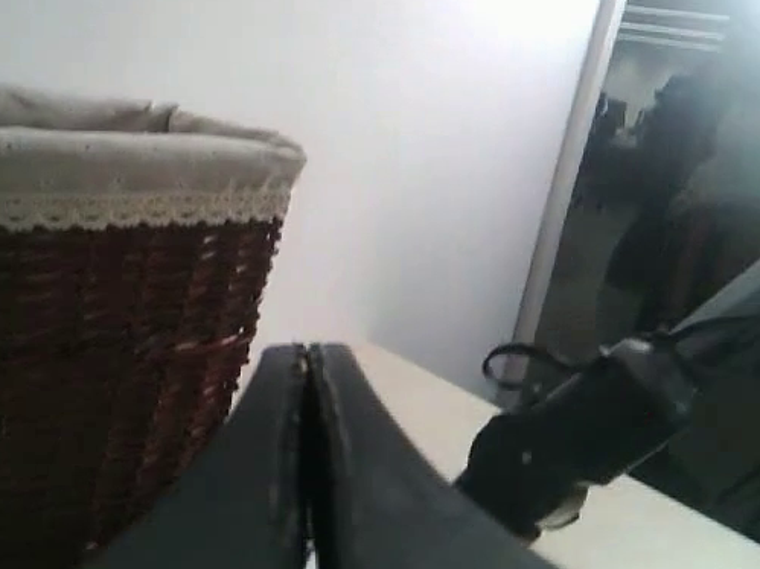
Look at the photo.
(1) Whether the basket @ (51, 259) is to the gripper's right. Yes or no?
Solution: No.
(2) Looking at this photo, what's the depth of the basket? Report lengths in cm. No need to be exact. Number only.
Solution: 50
